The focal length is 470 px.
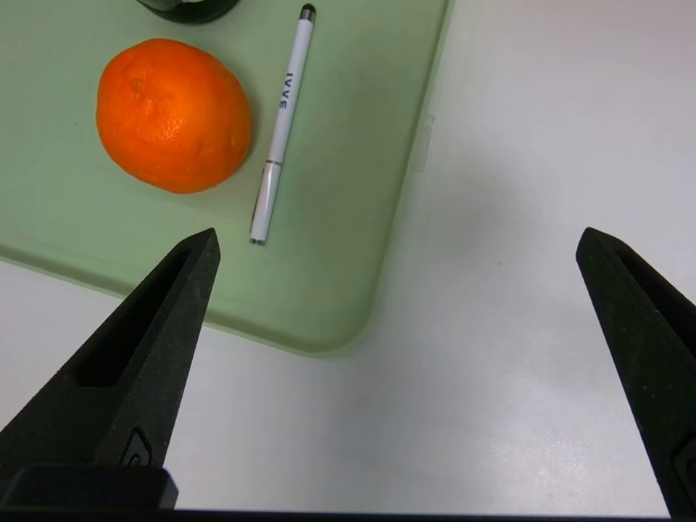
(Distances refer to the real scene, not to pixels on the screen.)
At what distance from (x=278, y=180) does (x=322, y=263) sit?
0.176 feet

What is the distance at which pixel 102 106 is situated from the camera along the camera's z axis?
21.7 cm

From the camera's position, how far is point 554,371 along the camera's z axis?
0.233 meters

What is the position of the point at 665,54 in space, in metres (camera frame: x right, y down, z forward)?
(0.158, -0.103, 0.230)

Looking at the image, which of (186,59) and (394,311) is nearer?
(186,59)

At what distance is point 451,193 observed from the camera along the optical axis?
0.822ft

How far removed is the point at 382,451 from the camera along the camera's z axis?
0.827 ft

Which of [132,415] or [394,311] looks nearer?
[132,415]

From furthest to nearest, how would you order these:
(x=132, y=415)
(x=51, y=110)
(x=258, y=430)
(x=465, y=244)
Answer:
(x=51, y=110), (x=258, y=430), (x=465, y=244), (x=132, y=415)

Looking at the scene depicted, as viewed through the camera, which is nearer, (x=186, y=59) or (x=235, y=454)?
(x=186, y=59)

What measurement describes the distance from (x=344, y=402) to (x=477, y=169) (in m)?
0.145

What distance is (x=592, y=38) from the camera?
0.781 ft

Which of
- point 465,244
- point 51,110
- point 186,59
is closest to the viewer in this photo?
point 186,59

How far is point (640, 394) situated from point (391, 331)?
0.169 metres

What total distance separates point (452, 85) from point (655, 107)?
0.101 meters

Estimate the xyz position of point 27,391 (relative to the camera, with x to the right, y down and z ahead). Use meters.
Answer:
(-0.210, 0.086, 0.309)

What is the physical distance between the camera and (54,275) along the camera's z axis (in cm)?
29.4

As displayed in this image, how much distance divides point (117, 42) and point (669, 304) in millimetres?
334

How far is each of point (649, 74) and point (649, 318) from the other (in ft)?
0.663

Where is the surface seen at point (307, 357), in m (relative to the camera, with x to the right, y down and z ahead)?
(-0.023, 0.054, 0.264)

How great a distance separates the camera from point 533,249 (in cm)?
23.9

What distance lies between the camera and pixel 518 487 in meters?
0.235

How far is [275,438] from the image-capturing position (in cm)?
26.7
